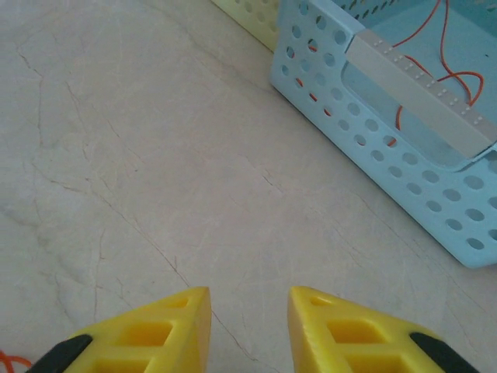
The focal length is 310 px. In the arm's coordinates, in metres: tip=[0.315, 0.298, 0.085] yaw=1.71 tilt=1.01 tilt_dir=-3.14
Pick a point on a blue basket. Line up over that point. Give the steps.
Blue basket: pixel (437, 170)
Going straight down, the gripper lands at: (221, 328)
Error right in the picture ≈ 0.109 m
Error up in the picture ≈ 0.074 m
Picture right, in the arm's axes = (cos(yaw), sin(yaw)) = (cos(1.71), sin(1.71)) = (-0.139, 0.990)
Picture up, in the arm's axes = (-sin(yaw), cos(yaw)) = (-0.990, -0.139)
Move = error right × picture right + error up × picture up = 0.109 × (-0.139, 0.990) + 0.074 × (-0.990, -0.139) = (-0.088, 0.098) m
Goal = tip + move = (0.315, 0.298) + (-0.088, 0.098) = (0.227, 0.396) m
Length of the move = √((-0.088)² + 0.098²) = 0.132 m
Lined up before the move (within 0.02 m)? 0.132 ≥ 0.02, so no
